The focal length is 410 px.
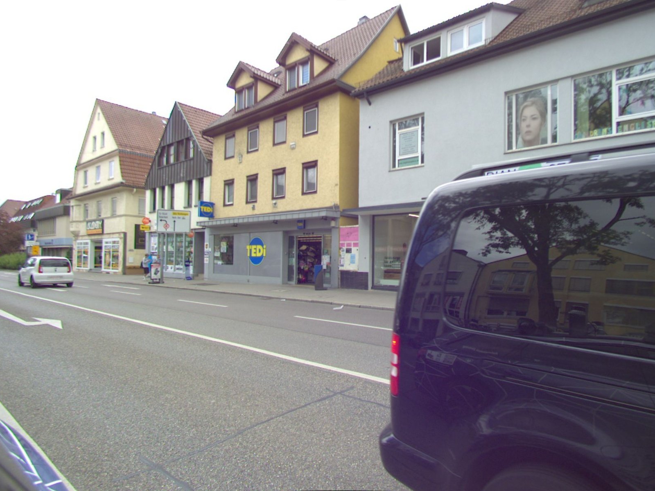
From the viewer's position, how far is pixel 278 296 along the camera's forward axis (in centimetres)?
1558

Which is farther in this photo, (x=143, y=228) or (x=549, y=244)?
(x=143, y=228)

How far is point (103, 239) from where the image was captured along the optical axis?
36.5 m

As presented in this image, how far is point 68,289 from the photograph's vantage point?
62.7 feet

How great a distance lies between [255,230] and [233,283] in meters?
3.38

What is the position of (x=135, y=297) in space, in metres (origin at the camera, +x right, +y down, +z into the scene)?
(-7.05, 1.85, 15.33)

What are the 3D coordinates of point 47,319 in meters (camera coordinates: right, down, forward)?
(-6.35, 1.63, 9.54)

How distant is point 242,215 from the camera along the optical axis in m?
22.7

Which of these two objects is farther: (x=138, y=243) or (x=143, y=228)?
(x=138, y=243)

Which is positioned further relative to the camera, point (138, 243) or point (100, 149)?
point (100, 149)

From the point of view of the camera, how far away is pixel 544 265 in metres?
1.53

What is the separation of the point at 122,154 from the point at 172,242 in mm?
11129

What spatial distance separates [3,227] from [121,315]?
6717 cm

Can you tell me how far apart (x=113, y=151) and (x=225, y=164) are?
17401mm

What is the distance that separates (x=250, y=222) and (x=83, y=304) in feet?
31.0

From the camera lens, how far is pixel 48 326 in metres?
8.63

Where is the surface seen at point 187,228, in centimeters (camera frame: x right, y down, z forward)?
(-780, -95, 2315)

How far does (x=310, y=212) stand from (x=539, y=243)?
16.3 metres

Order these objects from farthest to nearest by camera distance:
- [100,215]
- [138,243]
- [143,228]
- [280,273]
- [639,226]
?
1. [100,215]
2. [138,243]
3. [143,228]
4. [280,273]
5. [639,226]

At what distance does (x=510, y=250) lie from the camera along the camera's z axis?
1575 millimetres

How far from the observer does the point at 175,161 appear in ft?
92.0

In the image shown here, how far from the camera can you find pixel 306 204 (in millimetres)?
19174

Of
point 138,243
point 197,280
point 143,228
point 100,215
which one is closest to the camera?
point 197,280
